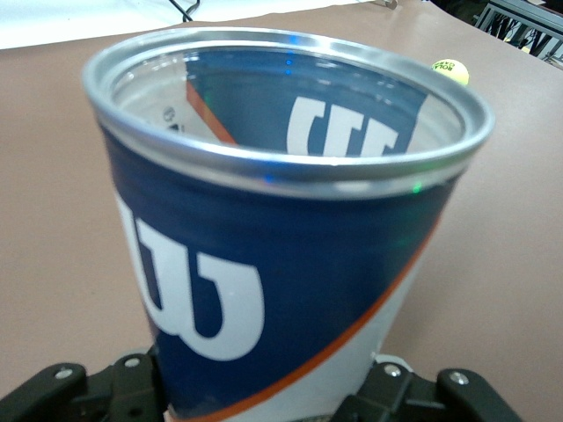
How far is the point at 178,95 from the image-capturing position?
4.78 inches

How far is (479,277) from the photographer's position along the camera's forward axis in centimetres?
33.3

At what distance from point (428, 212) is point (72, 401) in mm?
109

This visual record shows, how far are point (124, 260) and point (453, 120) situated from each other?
0.257m

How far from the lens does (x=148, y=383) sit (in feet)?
0.319

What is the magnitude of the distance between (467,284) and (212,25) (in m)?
0.581

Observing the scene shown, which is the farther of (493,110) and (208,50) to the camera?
(493,110)

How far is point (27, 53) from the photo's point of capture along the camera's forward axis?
1.432 ft

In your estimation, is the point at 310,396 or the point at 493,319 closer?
the point at 310,396

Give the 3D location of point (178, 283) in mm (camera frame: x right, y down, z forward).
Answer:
(-25, 16, 79)

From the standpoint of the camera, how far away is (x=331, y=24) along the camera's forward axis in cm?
70.8

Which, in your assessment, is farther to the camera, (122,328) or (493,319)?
(493,319)

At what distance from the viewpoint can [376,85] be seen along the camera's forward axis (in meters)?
0.129

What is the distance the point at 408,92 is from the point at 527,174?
456 millimetres

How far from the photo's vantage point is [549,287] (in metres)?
0.341

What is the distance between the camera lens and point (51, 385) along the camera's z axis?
0.304 feet

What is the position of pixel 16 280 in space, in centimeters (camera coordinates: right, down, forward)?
(-19.6, 4.9, 24.8)

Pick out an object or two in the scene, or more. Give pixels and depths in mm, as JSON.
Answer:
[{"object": "can", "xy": [281, 220], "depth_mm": 66}]
